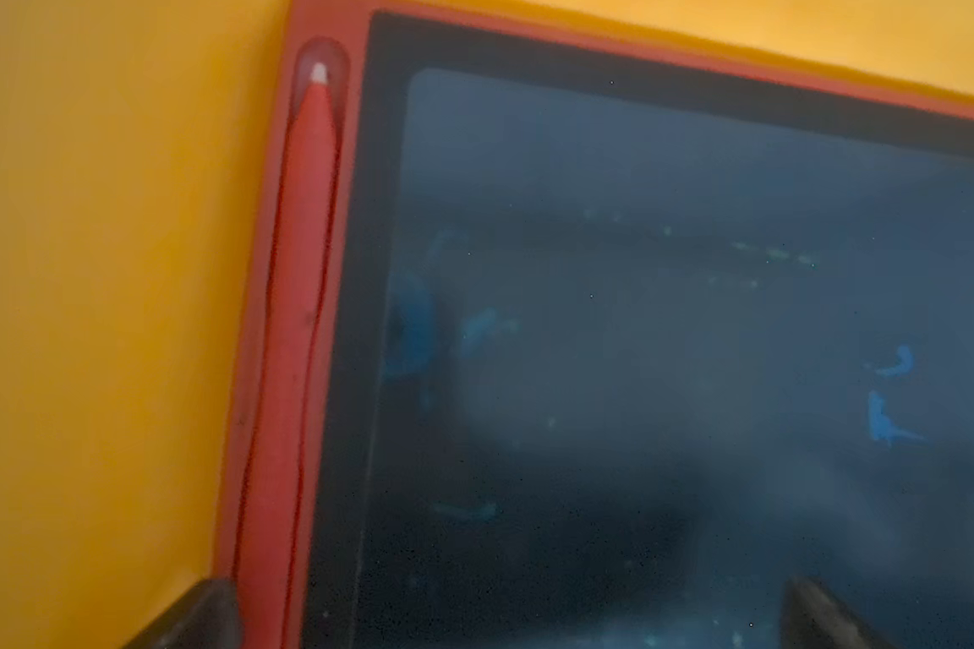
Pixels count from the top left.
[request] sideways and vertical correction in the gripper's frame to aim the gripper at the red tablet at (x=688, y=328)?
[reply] right by 3.8 centimeters, up by 2.4 centimeters
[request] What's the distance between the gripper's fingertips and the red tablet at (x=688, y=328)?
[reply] 6.2 centimeters
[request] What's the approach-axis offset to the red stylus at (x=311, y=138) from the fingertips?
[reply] 4.2 centimeters
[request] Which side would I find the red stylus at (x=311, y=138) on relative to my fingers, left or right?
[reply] left
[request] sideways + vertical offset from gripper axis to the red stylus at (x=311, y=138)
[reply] left by 3.7 centimeters, up by 6.3 centimeters
